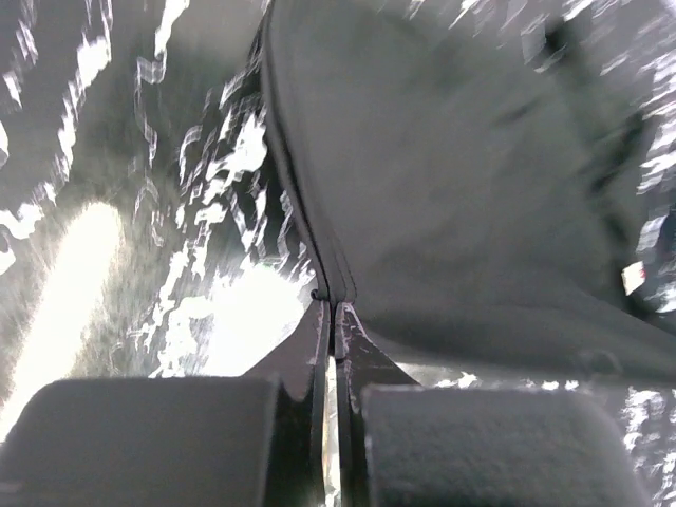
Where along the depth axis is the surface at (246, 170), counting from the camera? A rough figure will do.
Its depth is about 34 cm.
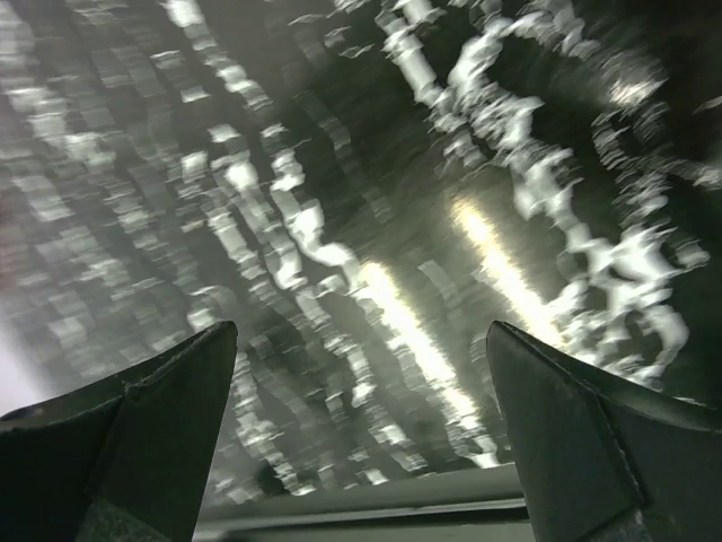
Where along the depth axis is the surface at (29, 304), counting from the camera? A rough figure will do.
Its depth is about 59 cm.
